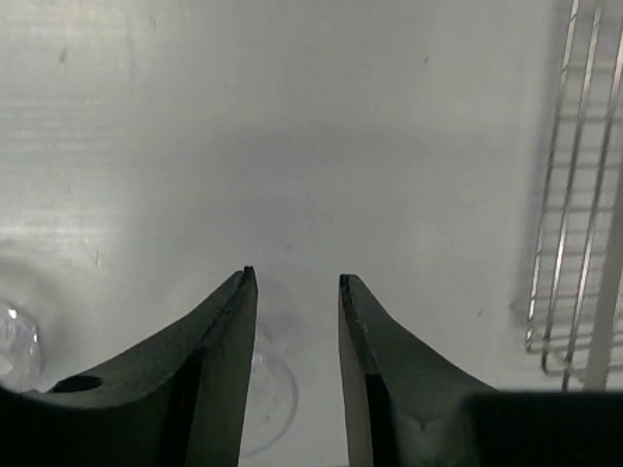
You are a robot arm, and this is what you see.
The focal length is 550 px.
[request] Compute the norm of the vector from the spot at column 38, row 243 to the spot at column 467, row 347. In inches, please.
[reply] 11.4 inches
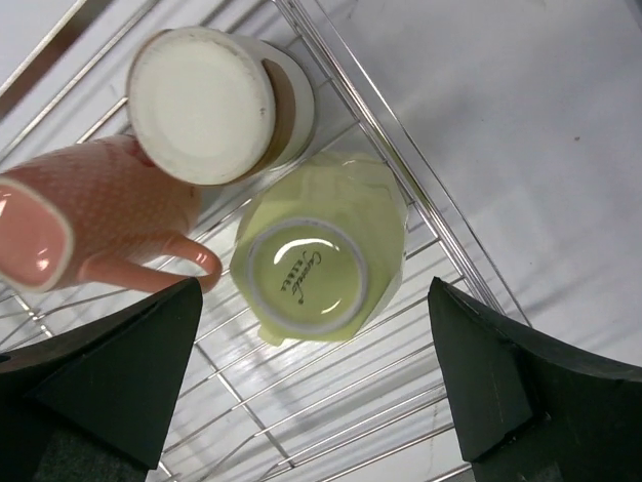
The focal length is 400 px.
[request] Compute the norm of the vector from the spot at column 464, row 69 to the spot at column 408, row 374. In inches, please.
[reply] 8.7 inches
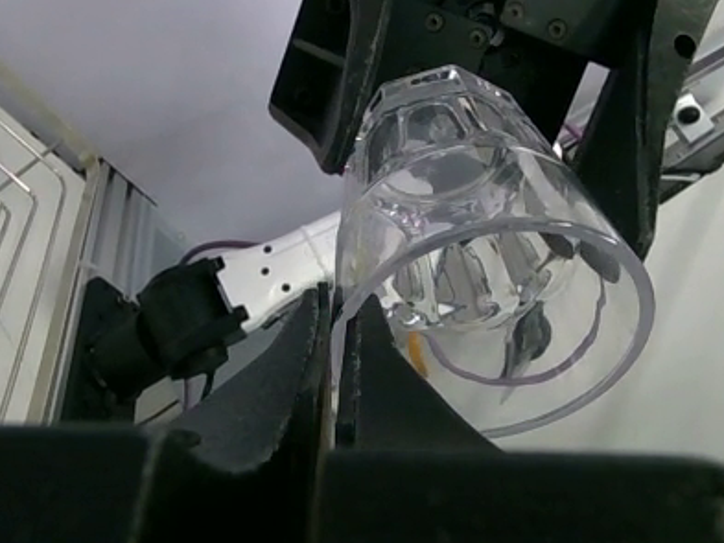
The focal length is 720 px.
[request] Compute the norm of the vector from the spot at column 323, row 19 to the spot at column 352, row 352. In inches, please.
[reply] 5.5 inches
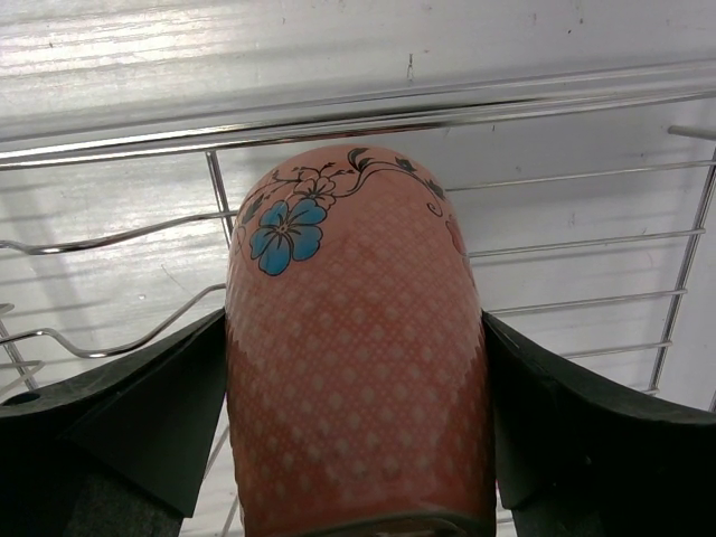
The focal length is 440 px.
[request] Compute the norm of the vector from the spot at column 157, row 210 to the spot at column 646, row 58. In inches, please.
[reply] 8.5 inches
